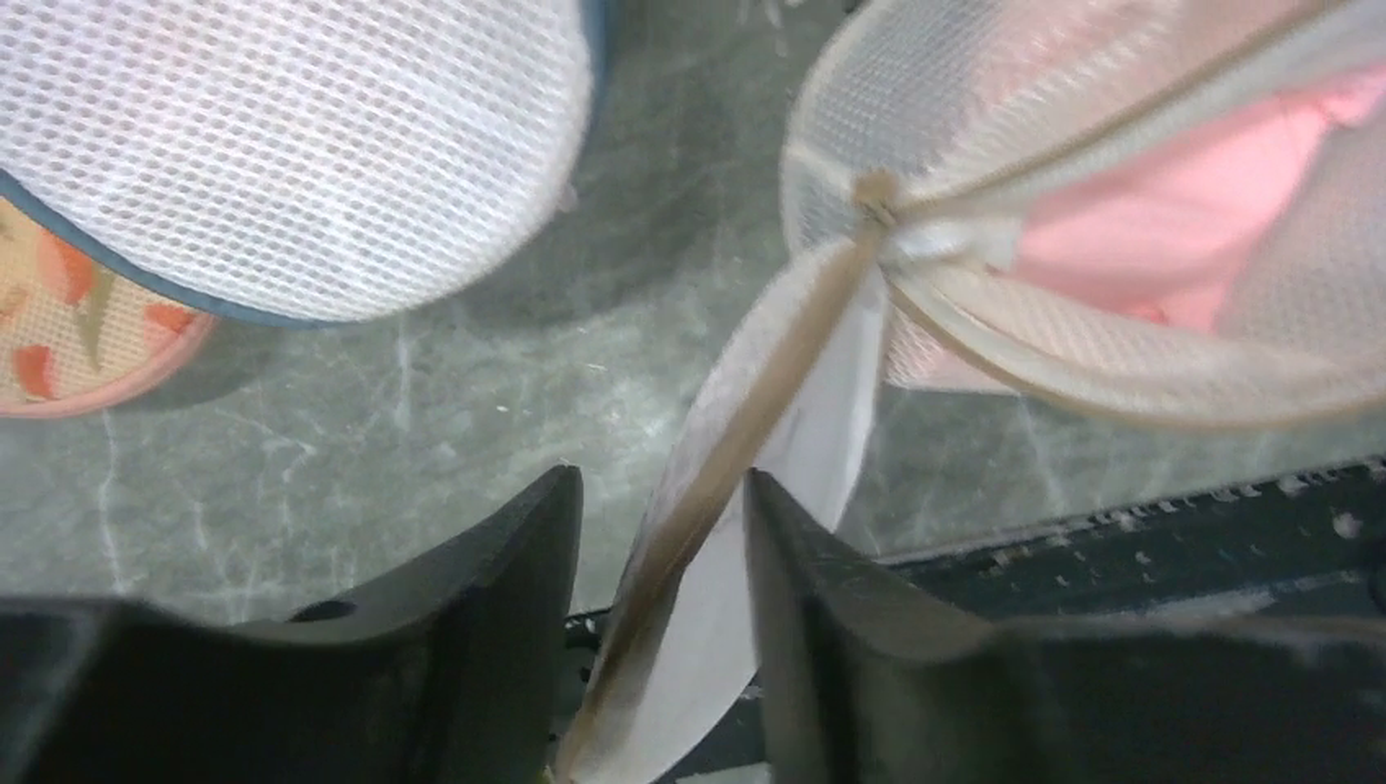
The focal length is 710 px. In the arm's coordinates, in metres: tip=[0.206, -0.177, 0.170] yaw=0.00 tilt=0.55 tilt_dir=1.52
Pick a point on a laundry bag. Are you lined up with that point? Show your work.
Laundry bag: at (301, 155)
Going straight down, the gripper lands at: (666, 310)
Gap right in the picture ≈ -0.092 m
Gap up in the picture ≈ 0.064 m
Picture right, in the arm's axes = (cos(yaw), sin(yaw)) = (cos(0.00), sin(0.00)) = (1.000, 0.000)
Picture up, in the arm's axes = (-sin(yaw), cos(yaw)) = (0.000, 1.000)
Move = gap right × picture right + gap up × picture up = -0.092 × (1.000, 0.000) + 0.064 × (0.000, 1.000) = (-0.092, 0.064) m
Target = tip + move = (0.206, -0.177) + (-0.092, 0.064) = (0.114, -0.113) m
Length of the move = √((-0.092)² + 0.064²) = 0.112 m
Lined up (within 0.02 m)? 0.112 ≥ 0.02, so no
